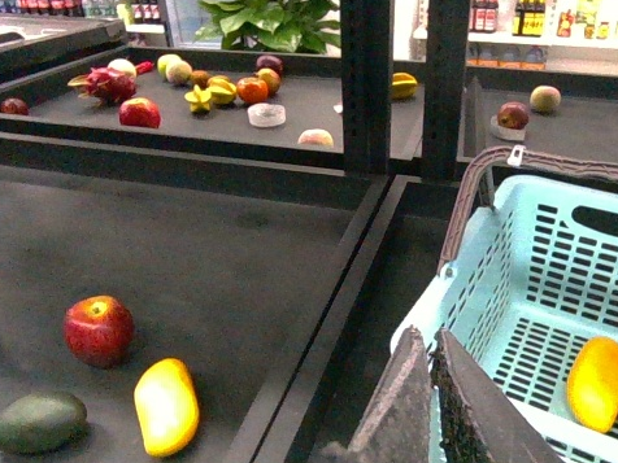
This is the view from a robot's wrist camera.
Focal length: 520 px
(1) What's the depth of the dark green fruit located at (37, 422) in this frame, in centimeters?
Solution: 51.5
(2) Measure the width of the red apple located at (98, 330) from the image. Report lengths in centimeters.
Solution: 8.0
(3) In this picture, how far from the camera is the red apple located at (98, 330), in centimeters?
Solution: 59.6
